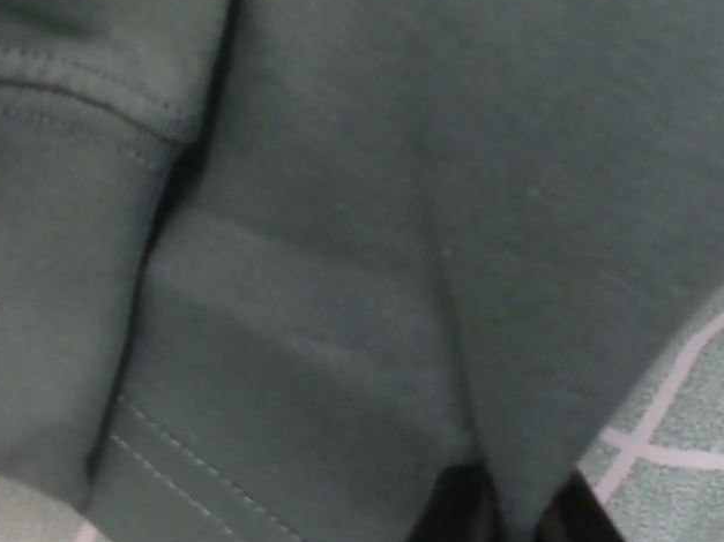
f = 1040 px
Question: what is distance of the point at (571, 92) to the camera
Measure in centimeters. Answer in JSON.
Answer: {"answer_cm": 11.9}

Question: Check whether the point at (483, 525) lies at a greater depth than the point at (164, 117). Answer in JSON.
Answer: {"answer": false}

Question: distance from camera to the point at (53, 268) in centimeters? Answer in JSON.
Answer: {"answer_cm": 15.6}

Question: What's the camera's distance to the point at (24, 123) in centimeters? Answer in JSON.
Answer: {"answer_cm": 14.6}

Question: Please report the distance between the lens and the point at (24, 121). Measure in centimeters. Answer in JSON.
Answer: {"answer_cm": 14.6}

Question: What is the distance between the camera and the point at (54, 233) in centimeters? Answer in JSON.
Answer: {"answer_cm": 15.4}

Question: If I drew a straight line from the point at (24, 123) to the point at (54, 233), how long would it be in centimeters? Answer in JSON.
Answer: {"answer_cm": 1.6}

